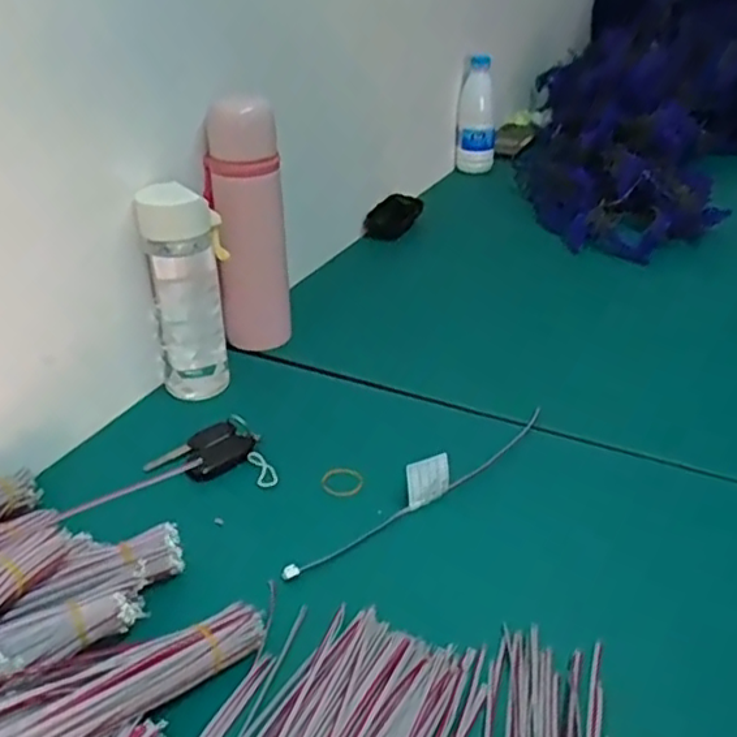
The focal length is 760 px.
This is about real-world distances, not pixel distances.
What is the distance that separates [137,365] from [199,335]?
0.201 ft

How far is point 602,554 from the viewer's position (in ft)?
2.139

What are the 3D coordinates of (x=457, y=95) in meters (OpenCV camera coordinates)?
(0.136, -0.416, 1.160)

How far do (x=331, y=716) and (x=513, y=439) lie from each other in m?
0.287

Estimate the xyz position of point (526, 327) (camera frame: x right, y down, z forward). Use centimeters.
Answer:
(26.1, -6.8, 125.7)

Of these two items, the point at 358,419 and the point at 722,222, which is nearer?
the point at 358,419

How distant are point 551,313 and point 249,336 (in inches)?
23.58

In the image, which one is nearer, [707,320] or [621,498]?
[621,498]

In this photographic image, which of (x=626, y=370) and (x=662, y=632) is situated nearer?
(x=662, y=632)

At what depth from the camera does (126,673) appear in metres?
0.399

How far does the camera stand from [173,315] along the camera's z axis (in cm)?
68.1

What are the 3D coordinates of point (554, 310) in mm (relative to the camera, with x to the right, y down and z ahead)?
(289, -90, 1186)

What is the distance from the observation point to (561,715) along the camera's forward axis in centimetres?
42.4

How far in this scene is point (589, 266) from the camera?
1.048m

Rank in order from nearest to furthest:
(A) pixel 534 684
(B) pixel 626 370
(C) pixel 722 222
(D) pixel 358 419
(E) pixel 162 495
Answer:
(A) pixel 534 684 → (E) pixel 162 495 → (D) pixel 358 419 → (C) pixel 722 222 → (B) pixel 626 370

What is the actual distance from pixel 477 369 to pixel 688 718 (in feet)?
2.553

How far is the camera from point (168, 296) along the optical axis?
0.660 metres

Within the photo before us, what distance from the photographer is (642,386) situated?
1.395m

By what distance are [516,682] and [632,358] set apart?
0.979 m

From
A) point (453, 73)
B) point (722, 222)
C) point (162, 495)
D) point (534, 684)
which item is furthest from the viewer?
point (453, 73)

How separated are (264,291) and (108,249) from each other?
173mm

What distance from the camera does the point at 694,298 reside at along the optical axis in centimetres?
114.7

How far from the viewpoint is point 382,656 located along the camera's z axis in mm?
434
